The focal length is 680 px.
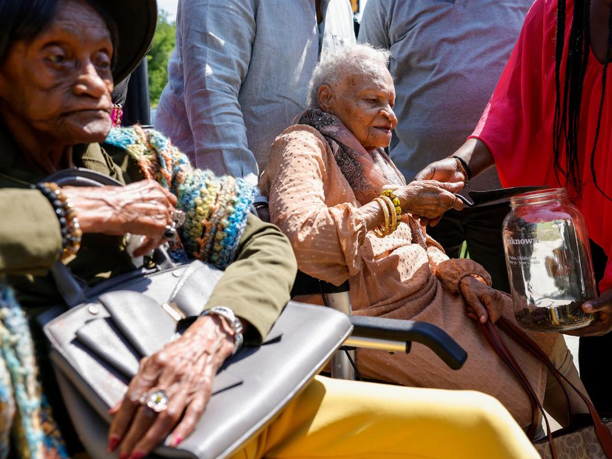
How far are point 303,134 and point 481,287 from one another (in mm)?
826

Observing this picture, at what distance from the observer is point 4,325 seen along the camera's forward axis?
1.22 m

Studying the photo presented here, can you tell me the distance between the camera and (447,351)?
1.66 m

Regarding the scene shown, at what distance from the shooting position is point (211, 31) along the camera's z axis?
2.71 metres

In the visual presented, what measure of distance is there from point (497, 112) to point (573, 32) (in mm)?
444

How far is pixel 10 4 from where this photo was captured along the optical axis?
4.72ft

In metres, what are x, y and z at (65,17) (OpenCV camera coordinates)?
(-0.53, -0.47, 1.52)

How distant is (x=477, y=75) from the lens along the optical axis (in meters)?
3.41

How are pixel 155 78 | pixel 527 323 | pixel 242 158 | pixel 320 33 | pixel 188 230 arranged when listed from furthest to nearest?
pixel 155 78, pixel 320 33, pixel 242 158, pixel 527 323, pixel 188 230

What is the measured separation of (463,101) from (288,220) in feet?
5.35

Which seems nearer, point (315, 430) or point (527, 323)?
point (315, 430)

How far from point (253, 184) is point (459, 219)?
0.89 metres

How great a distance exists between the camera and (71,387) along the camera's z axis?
127cm

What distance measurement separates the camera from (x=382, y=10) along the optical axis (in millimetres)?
3665

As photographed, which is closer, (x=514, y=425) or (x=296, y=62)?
(x=514, y=425)

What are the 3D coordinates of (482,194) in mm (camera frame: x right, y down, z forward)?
(613, -122, 2373)

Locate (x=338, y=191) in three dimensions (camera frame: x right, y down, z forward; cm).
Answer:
(11, -13, 243)

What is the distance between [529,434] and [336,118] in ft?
4.31

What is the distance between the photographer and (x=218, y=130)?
2665mm

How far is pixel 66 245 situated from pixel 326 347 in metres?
0.58

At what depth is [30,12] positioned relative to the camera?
1.46 meters

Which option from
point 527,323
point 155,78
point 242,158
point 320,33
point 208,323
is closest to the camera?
point 208,323

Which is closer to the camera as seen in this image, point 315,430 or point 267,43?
point 315,430
